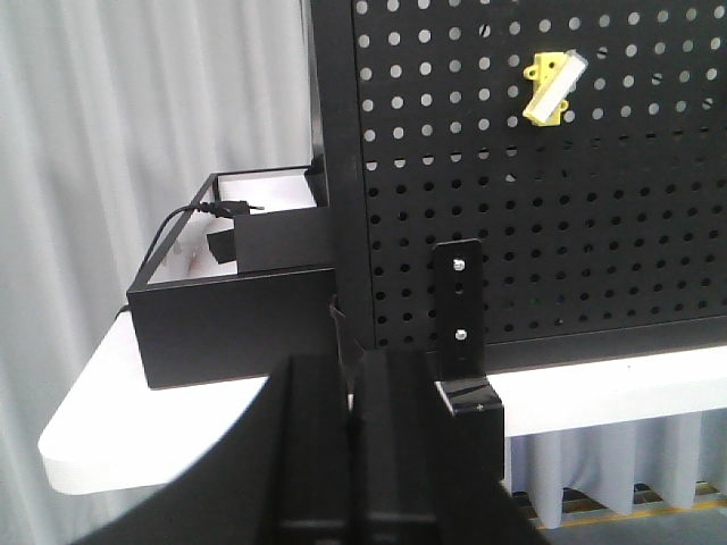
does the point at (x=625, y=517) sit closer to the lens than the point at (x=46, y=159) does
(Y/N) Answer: N
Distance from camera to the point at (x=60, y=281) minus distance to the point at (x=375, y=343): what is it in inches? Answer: 27 inches
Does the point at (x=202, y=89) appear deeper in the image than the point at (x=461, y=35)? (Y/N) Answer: Y
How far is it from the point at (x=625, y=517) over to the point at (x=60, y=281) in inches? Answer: 53 inches
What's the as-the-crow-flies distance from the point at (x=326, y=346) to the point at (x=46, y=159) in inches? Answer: 33 inches
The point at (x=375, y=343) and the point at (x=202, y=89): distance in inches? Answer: 31 inches
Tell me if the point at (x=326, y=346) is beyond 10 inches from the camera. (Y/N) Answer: Y
